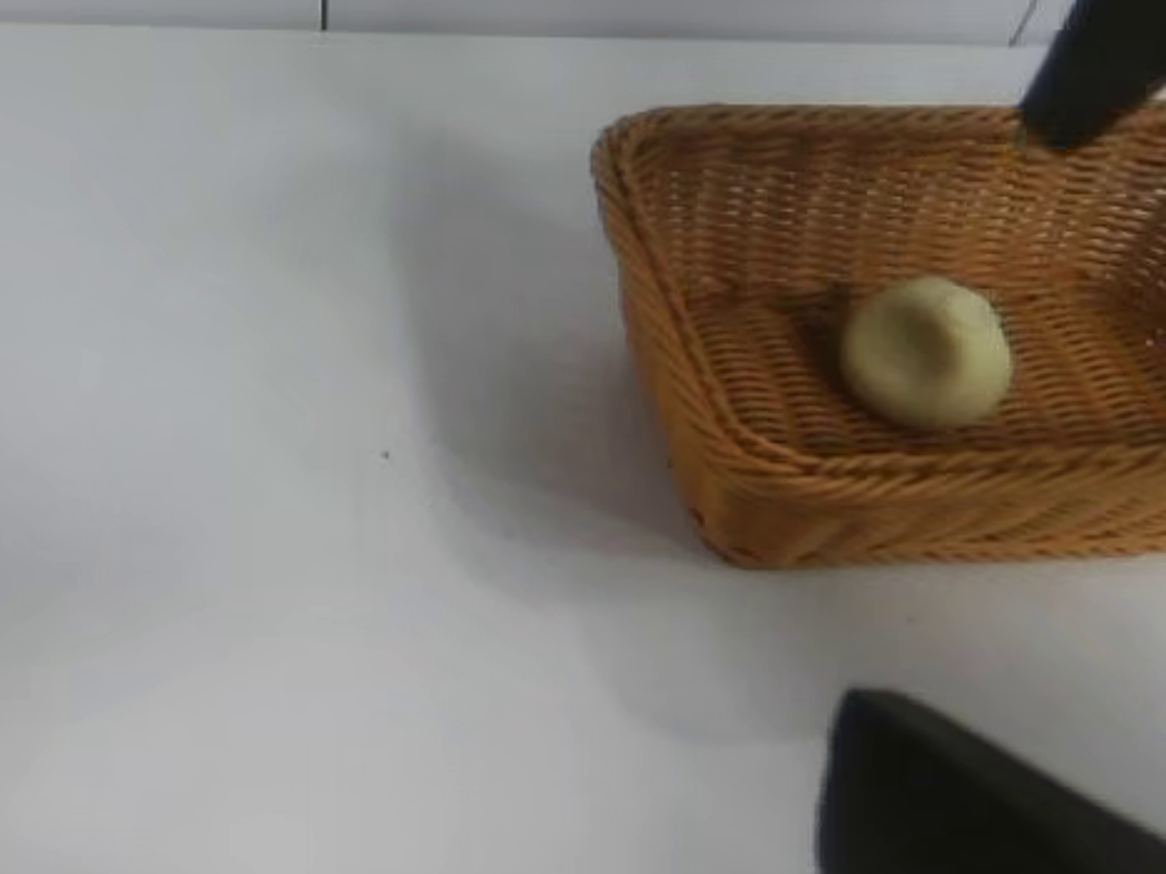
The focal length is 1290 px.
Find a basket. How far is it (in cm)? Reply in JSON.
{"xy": [888, 484], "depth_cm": 36.8}
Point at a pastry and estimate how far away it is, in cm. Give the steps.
Location: (925, 352)
Edges: (926, 277), (926, 429)
Size in the image = 429 − 277 = 152 px
True size ≈ 5.9 cm
Distance = focal length × true size ÷ size in the image = 1290 × 5.9 ÷ 152 = 50.1 cm
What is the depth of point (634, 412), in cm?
51.5
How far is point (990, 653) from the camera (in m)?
0.446
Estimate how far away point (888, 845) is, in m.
0.111
